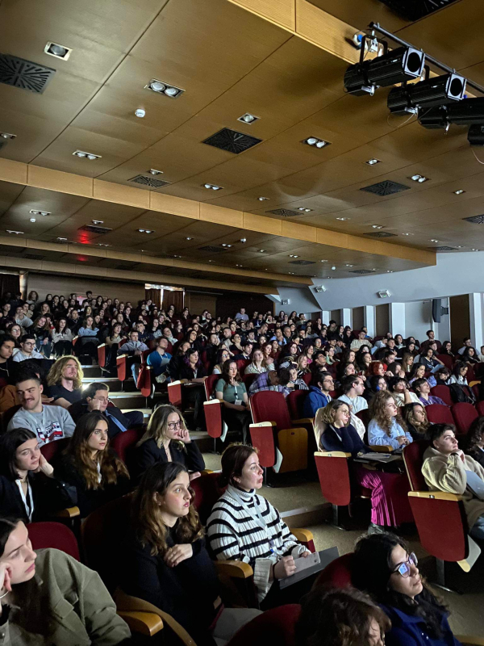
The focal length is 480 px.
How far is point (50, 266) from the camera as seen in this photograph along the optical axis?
1090 cm

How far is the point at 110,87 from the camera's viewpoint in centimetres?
363

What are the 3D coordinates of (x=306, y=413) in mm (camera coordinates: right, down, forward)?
(567, 792, 4172)

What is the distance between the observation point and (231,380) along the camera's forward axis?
15.5 ft

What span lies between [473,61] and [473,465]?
272cm

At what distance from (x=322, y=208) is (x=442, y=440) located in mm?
4870

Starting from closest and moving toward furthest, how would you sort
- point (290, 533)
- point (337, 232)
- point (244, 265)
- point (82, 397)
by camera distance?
point (290, 533)
point (82, 397)
point (337, 232)
point (244, 265)

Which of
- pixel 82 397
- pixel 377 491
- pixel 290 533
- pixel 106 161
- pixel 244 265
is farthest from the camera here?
pixel 244 265

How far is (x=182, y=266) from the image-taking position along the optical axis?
1109cm

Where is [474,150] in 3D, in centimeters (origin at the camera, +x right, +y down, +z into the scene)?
(225, -166, 461)

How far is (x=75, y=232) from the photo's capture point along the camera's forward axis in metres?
8.03

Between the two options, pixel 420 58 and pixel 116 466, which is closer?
pixel 116 466

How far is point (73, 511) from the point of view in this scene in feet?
6.72

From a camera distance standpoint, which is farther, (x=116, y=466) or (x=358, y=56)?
(x=358, y=56)

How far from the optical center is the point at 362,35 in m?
3.16

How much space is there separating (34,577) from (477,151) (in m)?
4.98

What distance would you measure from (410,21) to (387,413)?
2672mm

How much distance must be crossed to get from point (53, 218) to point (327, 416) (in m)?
5.64

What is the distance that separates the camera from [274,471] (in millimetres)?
3611

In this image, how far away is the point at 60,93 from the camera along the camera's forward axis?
12.3 feet

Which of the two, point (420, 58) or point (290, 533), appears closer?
point (290, 533)

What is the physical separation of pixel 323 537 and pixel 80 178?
4.95 metres

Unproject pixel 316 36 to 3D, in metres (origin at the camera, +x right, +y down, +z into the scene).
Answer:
(0.48, -1.83, 3.06)
